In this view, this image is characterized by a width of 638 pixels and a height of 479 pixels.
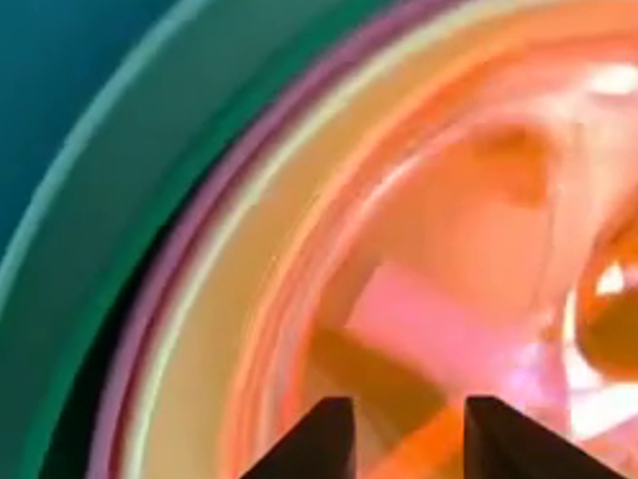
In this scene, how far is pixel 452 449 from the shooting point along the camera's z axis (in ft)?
0.60

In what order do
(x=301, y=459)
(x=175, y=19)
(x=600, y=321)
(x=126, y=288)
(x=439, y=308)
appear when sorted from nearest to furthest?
(x=301, y=459), (x=126, y=288), (x=175, y=19), (x=439, y=308), (x=600, y=321)

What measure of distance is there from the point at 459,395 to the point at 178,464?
0.223 ft

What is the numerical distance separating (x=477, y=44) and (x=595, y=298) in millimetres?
75

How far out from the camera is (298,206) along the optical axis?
0.457 ft

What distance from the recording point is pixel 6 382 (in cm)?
14.1

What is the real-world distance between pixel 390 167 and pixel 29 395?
0.241ft

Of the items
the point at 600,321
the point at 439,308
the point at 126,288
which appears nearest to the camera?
the point at 126,288

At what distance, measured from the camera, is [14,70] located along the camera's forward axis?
14.0cm

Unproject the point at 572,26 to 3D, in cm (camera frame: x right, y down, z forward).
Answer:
(4.6, -3.9, 15.4)

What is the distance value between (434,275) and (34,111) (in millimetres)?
82

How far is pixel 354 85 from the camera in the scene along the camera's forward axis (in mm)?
133

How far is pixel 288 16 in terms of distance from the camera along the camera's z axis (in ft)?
0.44

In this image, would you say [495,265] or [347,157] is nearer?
[347,157]

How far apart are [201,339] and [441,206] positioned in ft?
0.19

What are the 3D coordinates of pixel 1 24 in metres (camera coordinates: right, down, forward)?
(-0.052, -0.035, 0.137)

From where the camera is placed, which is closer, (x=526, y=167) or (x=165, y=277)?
(x=165, y=277)

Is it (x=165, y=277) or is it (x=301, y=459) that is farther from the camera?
(x=165, y=277)

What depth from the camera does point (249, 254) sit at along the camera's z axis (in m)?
0.14

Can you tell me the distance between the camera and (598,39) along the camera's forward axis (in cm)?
15.9

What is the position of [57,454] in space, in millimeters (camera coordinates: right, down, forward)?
(-43, 36, 135)

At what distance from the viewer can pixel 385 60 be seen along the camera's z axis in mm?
135

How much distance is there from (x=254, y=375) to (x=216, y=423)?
0.01 metres
